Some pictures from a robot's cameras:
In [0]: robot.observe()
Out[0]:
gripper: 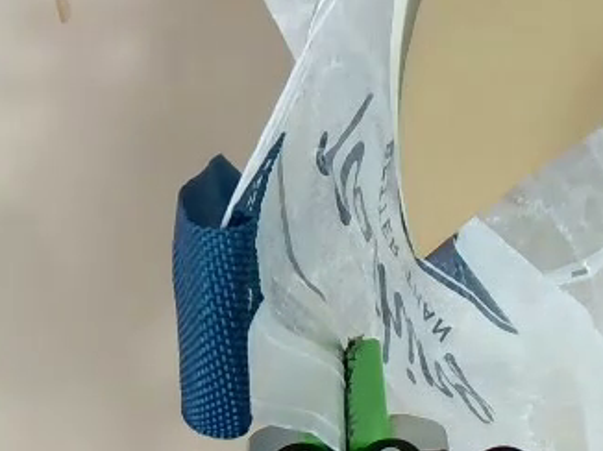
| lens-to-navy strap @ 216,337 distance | 13 cm. |
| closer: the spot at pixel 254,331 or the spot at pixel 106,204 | The spot at pixel 254,331. |
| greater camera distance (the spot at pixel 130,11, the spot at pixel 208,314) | The spot at pixel 130,11. |
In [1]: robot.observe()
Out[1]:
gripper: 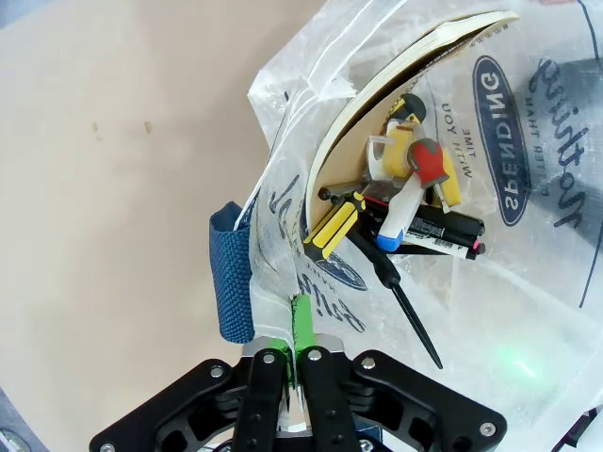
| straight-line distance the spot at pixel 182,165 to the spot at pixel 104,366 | 25 cm. |
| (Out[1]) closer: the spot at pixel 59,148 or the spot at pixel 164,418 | The spot at pixel 164,418. |
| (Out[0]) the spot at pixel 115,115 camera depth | 33 cm. |
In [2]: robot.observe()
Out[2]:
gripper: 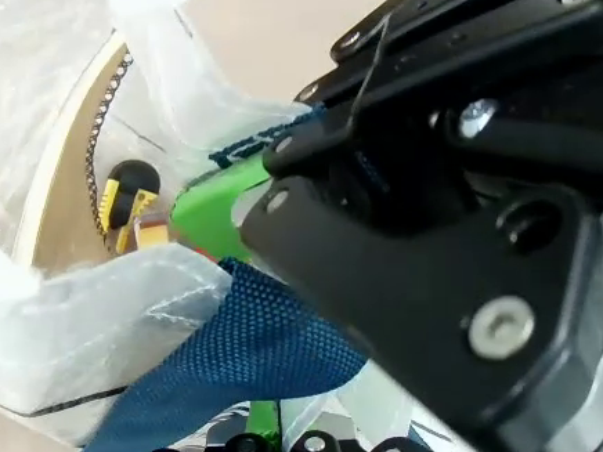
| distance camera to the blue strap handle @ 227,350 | 12 cm. |
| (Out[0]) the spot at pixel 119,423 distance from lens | 36 cm. |
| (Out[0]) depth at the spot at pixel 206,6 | 32 cm. |
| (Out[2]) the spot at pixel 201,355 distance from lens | 12 cm. |
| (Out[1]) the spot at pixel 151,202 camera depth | 31 cm. |
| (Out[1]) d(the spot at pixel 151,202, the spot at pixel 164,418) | 27 cm. |
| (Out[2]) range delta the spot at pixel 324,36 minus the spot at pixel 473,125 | 40 cm. |
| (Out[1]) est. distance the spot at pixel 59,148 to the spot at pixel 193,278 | 20 cm. |
